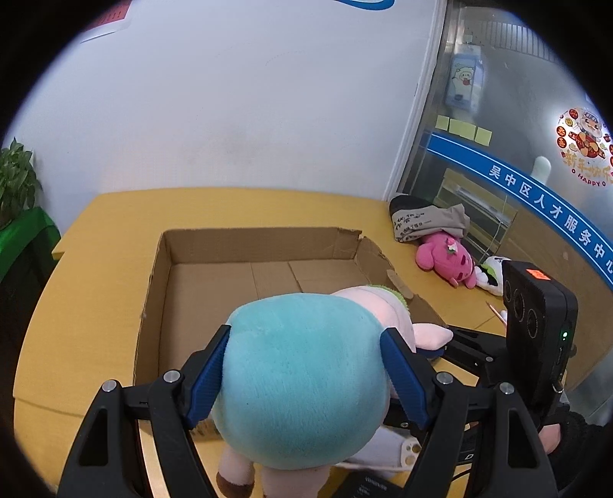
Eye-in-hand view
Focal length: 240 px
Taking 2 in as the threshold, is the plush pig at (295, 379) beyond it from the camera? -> Yes
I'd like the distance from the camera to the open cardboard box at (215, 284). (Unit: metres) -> 0.405 m
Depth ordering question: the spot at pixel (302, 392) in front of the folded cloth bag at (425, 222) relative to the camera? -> Yes
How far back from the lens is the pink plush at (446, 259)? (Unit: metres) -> 0.597 m
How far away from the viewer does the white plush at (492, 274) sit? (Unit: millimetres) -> 607 mm
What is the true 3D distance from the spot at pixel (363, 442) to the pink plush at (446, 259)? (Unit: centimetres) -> 63.9 cm
